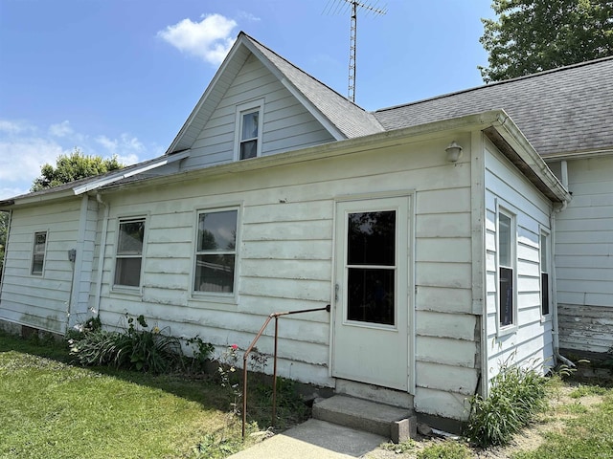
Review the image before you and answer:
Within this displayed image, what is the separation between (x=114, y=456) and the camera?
3.04 metres

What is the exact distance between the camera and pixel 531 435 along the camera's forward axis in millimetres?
3568

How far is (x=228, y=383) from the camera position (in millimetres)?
4914

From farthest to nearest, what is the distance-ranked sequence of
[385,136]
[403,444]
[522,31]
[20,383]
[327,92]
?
[522,31] > [327,92] > [20,383] > [385,136] > [403,444]

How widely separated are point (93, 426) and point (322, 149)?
12.0ft

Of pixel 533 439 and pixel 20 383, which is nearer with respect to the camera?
pixel 533 439

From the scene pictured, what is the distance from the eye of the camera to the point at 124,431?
3510 mm

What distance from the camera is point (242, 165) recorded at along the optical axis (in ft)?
17.5

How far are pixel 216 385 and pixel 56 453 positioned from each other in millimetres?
2081

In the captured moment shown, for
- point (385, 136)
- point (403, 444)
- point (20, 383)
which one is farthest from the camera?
point (20, 383)

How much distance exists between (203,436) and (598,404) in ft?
14.7

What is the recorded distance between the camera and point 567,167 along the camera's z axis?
22.3 feet

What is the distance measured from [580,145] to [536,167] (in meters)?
2.73

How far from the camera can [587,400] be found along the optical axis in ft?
15.6

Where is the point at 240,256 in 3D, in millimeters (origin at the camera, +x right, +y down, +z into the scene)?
(-925, 385, 5410)

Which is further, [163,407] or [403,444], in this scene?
[163,407]

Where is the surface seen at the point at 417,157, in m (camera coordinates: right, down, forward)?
(1.17, -0.76, 4.05)

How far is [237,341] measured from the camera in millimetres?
5273

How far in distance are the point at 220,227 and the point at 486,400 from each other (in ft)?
13.4

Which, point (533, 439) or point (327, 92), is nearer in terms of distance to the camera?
point (533, 439)

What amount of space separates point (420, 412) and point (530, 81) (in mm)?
9441

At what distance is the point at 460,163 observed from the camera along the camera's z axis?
376 cm

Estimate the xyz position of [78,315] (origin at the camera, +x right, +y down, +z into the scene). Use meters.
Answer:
(-4.39, 1.65, 7.38)
